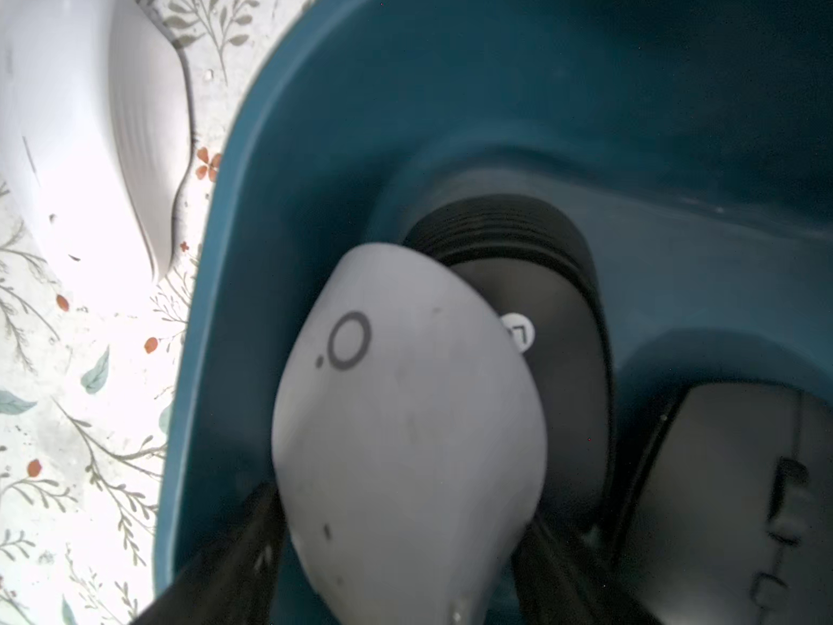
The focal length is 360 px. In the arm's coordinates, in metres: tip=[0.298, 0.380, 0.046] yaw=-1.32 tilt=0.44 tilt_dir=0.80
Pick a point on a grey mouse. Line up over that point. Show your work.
Grey mouse: at (756, 527)
Spot straight below the gripper: (423, 442)
Gap right in the picture ~ 0.082 m
Gap up in the picture ~ 0.004 m
Picture right, in the arm's axes = (cos(yaw), sin(yaw)) = (cos(-1.32), sin(-1.32)) = (0.248, -0.969)
Picture up, in the arm's axes = (-sin(yaw), cos(yaw)) = (0.969, 0.248)
Move = gap right * picture right + gap up * picture up = 0.082 * (0.248, -0.969) + 0.004 * (0.969, 0.248) = (0.024, -0.078) m
Target = tip + move = (0.298, 0.380) + (0.024, -0.078) = (0.322, 0.302) m
Distance to move = sqrt(0.024**2 + (-0.078)**2) = 0.082 m
Already lined up (within 0.02 m)? 0.082 >= 0.02, so no
